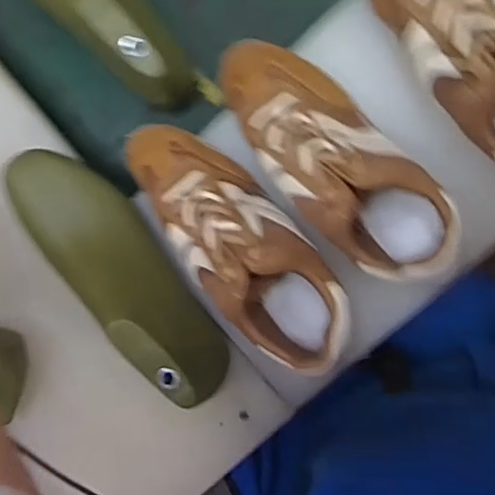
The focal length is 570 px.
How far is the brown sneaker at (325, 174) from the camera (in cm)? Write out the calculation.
Edges: (223, 54), (443, 271)
Physical span across the view ≈ 25.1 cm
Apparent span = √((443 − 223)² + (271 − 54)²) = 309 px
Distance = focal length × physical span ÷ apparent span = 570 × 25.1 ÷ 309 = 46.3 cm
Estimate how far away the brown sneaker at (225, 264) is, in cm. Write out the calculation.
Edges: (136, 130), (336, 362)
Physical span across the view ≈ 25.3 cm
Apparent span = √((336 − 136)² + (362 − 130)²) = 306 px
Distance = focal length × physical span ÷ apparent span = 570 × 25.3 ÷ 306 = 47.1 cm
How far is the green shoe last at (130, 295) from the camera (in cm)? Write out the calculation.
Edges: (28, 149), (212, 395)
Physical span across the view ≈ 25.5 cm
Apparent span = √((212 − 28)² + (395 − 149)²) = 307 px
Distance = focal length × physical span ÷ apparent span = 570 × 25.5 ÷ 307 = 47.3 cm
